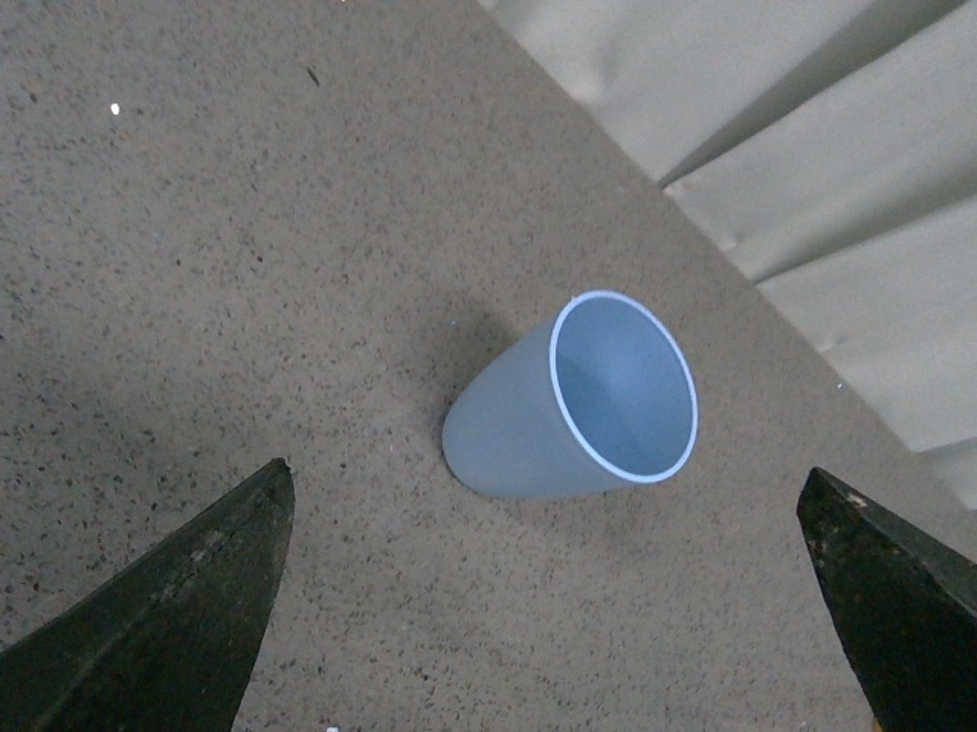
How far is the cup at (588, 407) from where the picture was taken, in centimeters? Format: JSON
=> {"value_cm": 30.1}
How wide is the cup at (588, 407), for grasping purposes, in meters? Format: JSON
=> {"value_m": 0.069}
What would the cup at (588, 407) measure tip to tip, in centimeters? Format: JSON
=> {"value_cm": 11.0}
